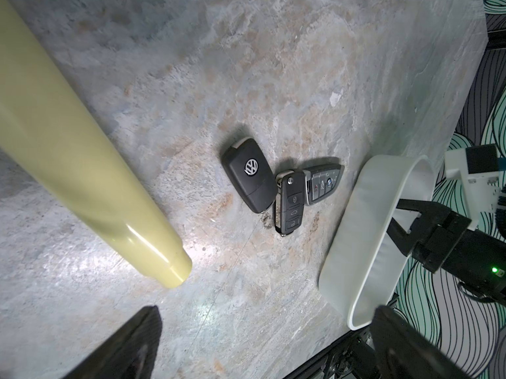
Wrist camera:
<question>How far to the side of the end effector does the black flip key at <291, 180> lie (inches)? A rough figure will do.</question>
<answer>1 in to the right</answer>
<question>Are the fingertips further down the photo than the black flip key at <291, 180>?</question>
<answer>yes</answer>
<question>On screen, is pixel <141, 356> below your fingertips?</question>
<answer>yes</answer>
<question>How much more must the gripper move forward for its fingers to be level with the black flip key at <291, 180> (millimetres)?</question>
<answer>~129 mm</answer>
